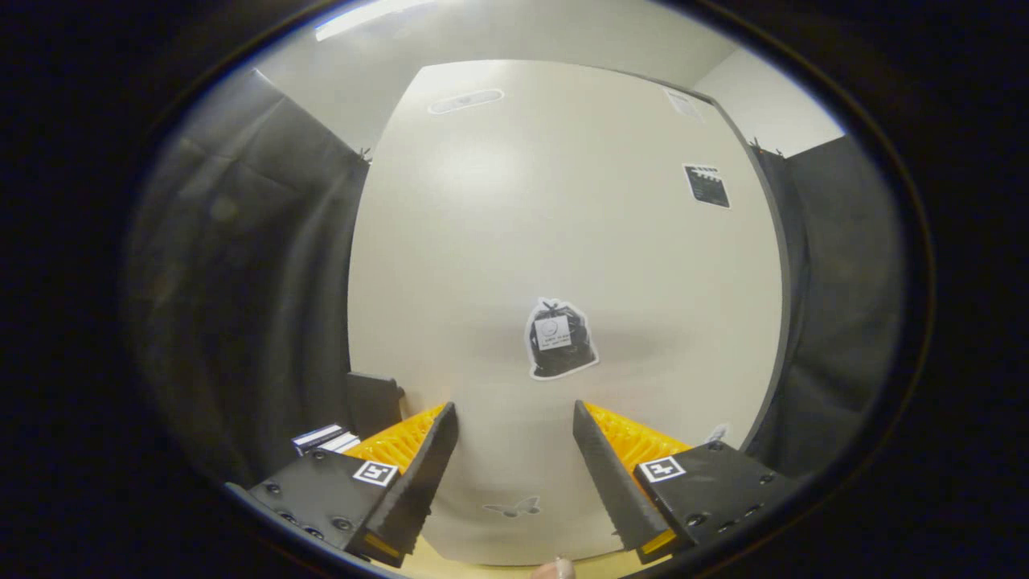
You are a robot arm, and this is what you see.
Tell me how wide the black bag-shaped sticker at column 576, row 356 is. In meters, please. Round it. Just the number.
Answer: 0.04
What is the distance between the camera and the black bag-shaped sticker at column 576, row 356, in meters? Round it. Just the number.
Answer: 0.14
